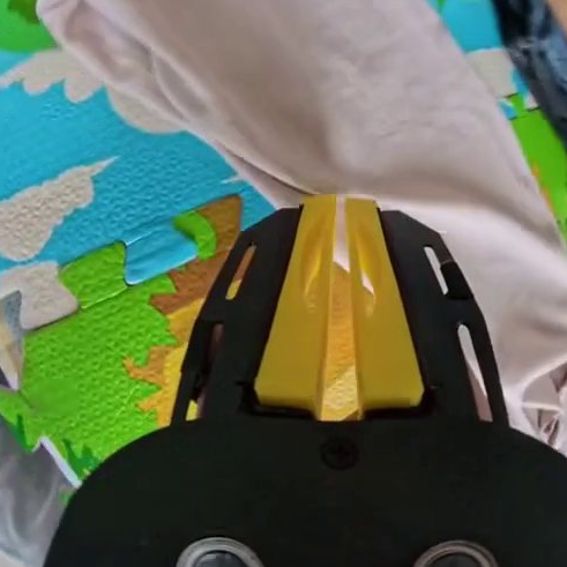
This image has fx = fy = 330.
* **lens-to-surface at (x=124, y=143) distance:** 22.0 centimeters
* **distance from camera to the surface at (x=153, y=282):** 23.4 centimeters
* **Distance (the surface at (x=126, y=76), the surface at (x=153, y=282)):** 16.1 centimeters
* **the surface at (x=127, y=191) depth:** 22.4 centimeters
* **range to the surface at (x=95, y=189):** 21.7 centimeters
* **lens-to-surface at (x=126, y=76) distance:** 21.2 centimeters
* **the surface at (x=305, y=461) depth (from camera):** 5.3 centimeters
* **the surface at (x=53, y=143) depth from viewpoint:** 20.5 centimeters
